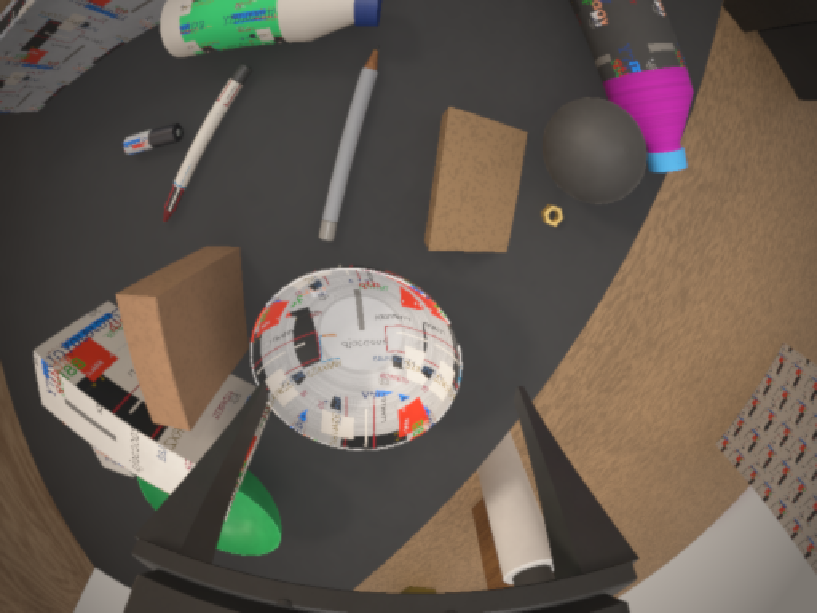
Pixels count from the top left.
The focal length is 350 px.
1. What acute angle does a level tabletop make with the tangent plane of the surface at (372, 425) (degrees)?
64 deg.
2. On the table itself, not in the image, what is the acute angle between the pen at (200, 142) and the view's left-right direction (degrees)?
53 deg.
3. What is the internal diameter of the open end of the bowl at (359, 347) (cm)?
12.6 cm.
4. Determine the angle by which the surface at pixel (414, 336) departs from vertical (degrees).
49 deg.
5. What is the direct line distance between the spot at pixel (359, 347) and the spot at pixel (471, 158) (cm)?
15.1 cm.
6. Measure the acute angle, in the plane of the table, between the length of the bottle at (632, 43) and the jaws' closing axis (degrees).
70 deg.
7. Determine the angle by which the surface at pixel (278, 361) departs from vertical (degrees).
31 deg.
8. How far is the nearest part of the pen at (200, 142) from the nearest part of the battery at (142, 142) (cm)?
1.2 cm.
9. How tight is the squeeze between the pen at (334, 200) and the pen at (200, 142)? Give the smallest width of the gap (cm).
7.3 cm.
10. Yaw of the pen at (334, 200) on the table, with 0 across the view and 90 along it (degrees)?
75 deg.
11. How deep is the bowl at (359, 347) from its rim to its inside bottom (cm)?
5.1 cm.
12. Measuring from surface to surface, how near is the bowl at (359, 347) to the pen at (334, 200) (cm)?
2.6 cm.
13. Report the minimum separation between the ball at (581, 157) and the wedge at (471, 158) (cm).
1.4 cm.
